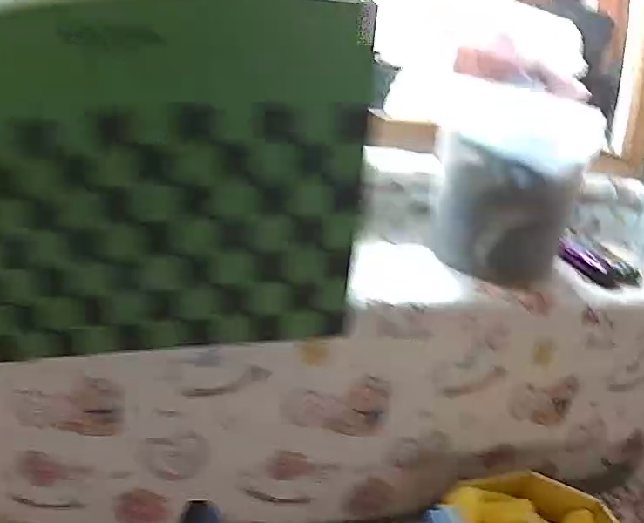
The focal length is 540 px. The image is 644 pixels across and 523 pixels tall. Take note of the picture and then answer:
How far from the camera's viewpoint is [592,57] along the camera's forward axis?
62.1 cm

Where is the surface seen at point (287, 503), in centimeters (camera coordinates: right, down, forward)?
(-2.0, 13.3, 27.5)

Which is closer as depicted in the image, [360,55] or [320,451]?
[360,55]

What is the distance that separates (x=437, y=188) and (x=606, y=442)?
21.4 cm

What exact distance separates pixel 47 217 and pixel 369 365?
157 mm

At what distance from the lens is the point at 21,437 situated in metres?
0.22

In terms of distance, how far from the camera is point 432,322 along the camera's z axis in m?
0.25

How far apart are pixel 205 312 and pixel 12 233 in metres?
0.08

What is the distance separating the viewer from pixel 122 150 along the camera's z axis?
0.16m

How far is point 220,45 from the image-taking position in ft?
0.51

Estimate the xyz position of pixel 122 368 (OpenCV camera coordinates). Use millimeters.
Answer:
(-87, 44, 217)

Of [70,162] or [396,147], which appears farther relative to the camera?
[396,147]

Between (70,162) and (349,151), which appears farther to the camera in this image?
(349,151)

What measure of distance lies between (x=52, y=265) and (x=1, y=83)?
66mm

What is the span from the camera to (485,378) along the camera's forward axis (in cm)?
27.1

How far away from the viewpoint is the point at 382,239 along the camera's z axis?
321mm

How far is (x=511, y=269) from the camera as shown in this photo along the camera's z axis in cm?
27.7

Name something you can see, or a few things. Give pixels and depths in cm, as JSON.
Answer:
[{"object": "grey mug", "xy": [505, 204], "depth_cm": 26.5}, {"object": "green checkered box", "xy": [138, 187], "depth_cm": 16.8}]
